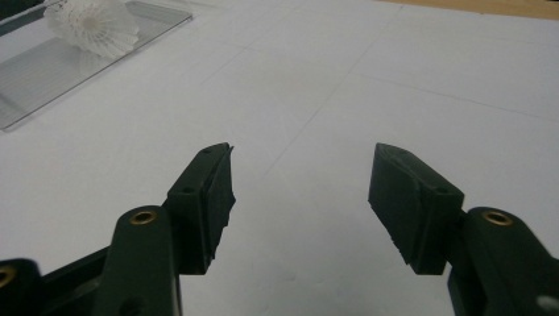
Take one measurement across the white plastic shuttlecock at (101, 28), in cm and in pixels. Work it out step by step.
True size ~ 9.6 cm
Edges: (52, 28), (137, 28)
Size in pixels = 137 - 52 = 85 px
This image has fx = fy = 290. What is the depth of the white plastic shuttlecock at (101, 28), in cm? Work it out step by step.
Depth = focal length * true size / size in pixels = 290 * 9.6 / 85 = 32.8 cm
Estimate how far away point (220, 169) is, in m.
0.088
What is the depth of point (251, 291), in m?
0.145
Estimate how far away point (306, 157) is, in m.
0.199
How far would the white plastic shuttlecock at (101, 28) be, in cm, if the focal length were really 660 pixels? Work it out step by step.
Depth = focal length * true size / size in pixels = 660 * 9.6 / 85 = 74.5 cm
